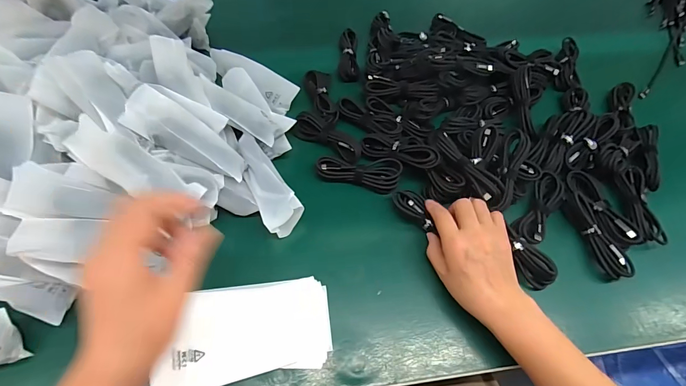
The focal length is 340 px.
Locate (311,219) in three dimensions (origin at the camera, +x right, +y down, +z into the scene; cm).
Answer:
(-4.1, 3.5, 44.5)

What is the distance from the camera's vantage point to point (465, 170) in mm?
419

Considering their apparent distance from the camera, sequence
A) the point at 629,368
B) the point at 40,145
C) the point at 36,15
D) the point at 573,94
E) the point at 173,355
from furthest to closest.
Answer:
the point at 629,368, the point at 573,94, the point at 36,15, the point at 40,145, the point at 173,355

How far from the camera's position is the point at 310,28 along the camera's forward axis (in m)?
0.760

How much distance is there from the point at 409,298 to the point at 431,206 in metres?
0.110

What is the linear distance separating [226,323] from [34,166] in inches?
9.83

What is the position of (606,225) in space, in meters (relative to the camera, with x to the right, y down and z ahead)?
(0.335, 0.041, 0.431)

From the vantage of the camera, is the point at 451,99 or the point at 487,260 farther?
the point at 451,99

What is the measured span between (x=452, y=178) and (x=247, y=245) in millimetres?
271

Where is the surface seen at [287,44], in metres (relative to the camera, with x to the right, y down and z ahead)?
(-0.125, -0.333, 0.762)

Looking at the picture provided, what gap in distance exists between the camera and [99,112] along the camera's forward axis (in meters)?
0.378

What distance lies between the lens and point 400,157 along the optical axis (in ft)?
1.477

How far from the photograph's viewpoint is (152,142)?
40.3cm

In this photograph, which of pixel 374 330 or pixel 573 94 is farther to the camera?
pixel 573 94

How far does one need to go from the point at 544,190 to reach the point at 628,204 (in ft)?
0.352

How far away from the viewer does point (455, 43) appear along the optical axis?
550mm

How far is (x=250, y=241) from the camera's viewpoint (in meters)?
0.428

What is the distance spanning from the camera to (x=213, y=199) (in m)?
0.383

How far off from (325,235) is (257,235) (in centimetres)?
8.7

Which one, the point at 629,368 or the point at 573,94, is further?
the point at 629,368

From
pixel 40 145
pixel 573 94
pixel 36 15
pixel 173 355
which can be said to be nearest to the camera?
pixel 173 355

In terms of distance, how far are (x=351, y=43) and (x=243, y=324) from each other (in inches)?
18.28

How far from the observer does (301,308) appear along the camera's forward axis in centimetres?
37.7
